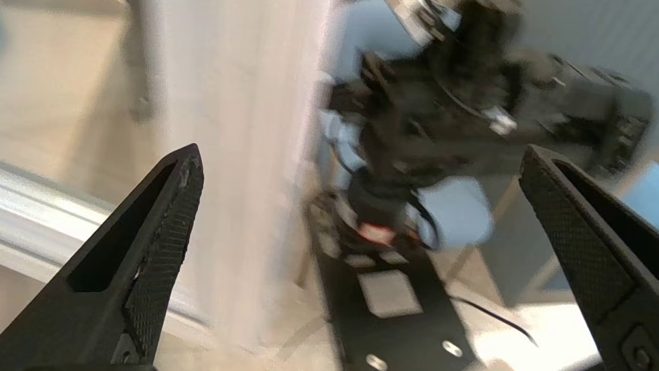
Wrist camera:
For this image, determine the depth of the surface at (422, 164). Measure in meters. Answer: 0.44 m
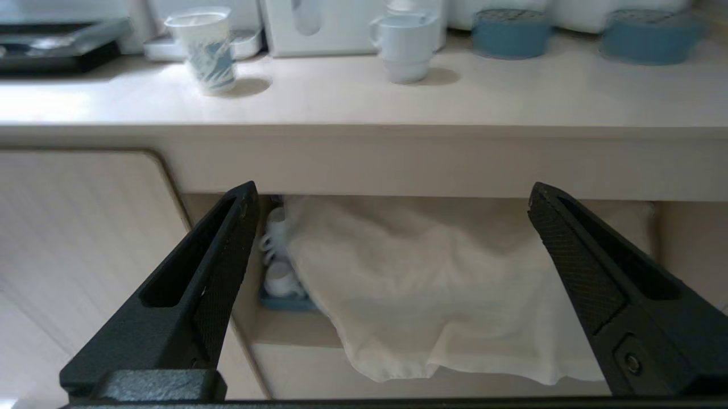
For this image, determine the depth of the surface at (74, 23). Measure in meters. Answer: 0.62 m
